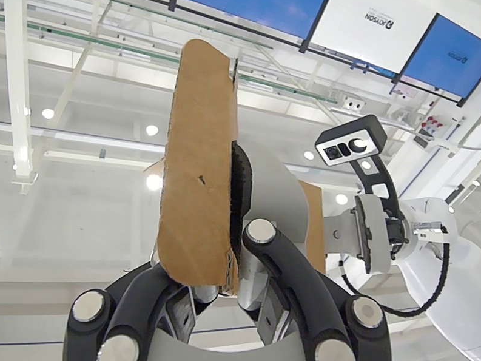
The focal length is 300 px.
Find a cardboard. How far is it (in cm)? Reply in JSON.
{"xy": [192, 241], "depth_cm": 8.1}
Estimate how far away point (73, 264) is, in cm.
325.1
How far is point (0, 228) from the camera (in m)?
3.229
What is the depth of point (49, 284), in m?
3.122
